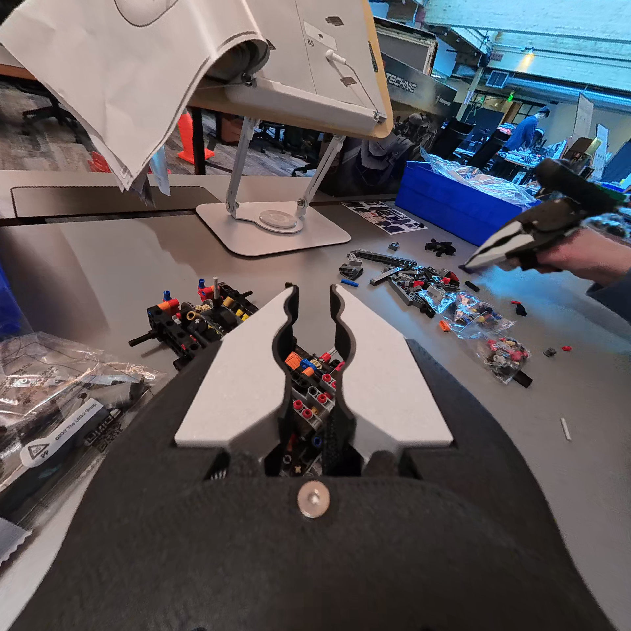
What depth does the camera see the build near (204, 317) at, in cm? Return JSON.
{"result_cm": 22.0}

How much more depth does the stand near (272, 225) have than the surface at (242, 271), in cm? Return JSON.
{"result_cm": 9.3}

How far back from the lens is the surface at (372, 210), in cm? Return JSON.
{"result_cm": 63.0}

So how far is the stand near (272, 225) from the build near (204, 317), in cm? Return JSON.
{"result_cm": 24.7}

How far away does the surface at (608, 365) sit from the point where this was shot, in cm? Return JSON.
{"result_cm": 35.6}

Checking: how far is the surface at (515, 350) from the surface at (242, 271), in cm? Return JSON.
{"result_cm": 34.0}

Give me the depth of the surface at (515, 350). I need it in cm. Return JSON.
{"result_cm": 31.3}

